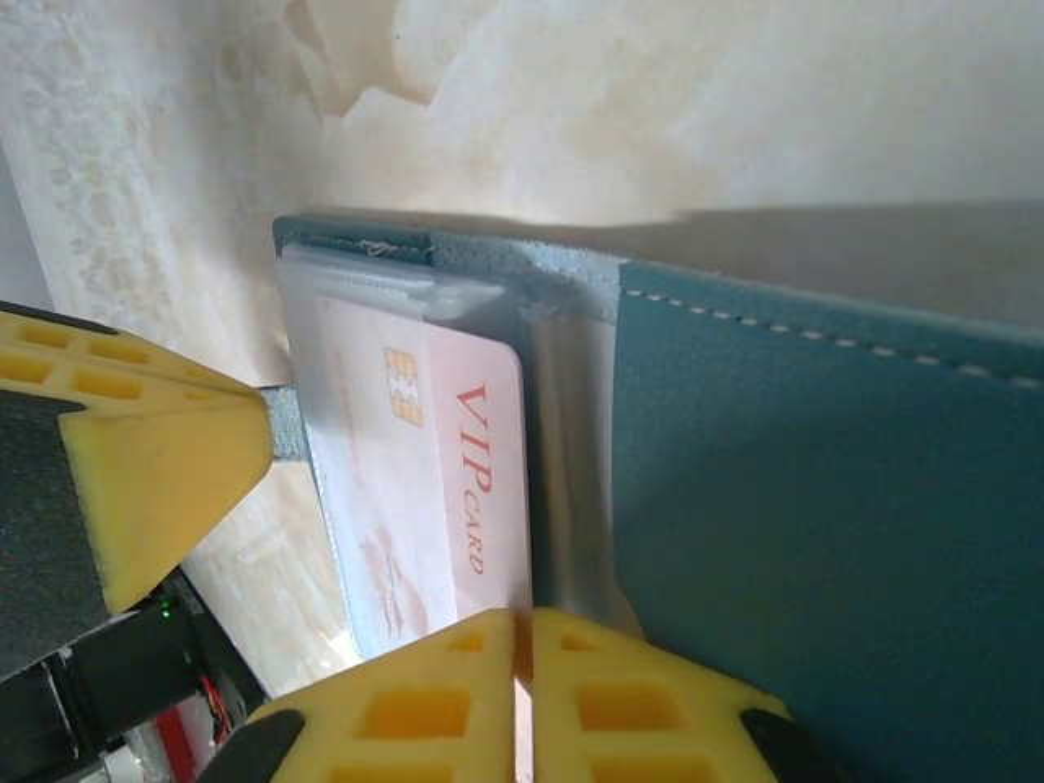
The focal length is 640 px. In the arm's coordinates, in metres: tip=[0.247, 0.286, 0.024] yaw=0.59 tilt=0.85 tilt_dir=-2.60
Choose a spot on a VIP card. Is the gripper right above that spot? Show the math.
VIP card: pixel (433, 473)
Going straight down, the gripper lands at: (563, 616)
Offset right in the picture ≈ -0.022 m
Offset up in the picture ≈ 0.018 m
Picture right, in the arm's axes = (cos(yaw), sin(yaw)) = (cos(0.59), sin(0.59)) = (0.831, 0.556)
Picture up, in the arm's axes = (-sin(yaw), cos(yaw)) = (-0.556, 0.831)
Move = offset right × picture right + offset up × picture up = -0.022 × (0.831, 0.556) + 0.018 × (-0.556, 0.831) = (-0.028, 0.003) m
New position = tip + move = (0.247, 0.286) + (-0.028, 0.003) = (0.219, 0.289) m
Distance to move = √((-0.028)² + 0.003²) = 0.028 m
Lined up (within 0.02 m)? 0.028 ≥ 0.02, so no
